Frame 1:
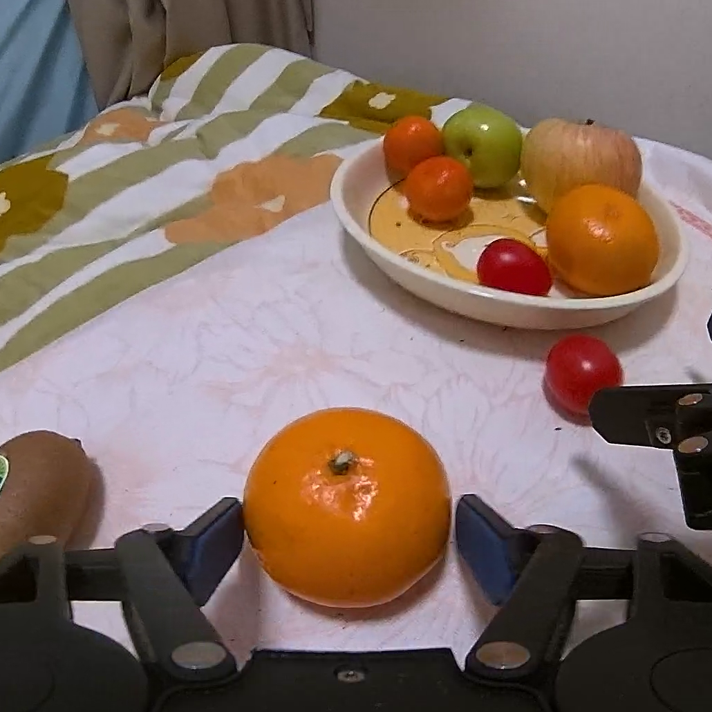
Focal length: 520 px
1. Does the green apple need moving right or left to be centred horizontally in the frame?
Left
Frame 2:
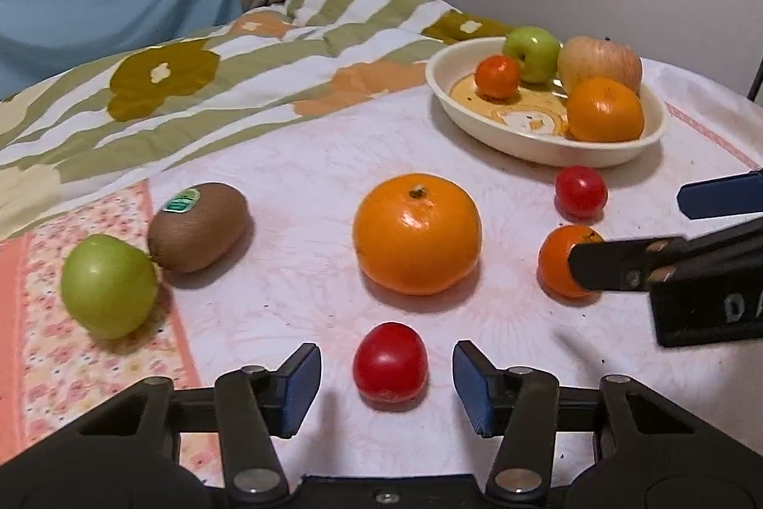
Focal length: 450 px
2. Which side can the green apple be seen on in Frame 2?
Left
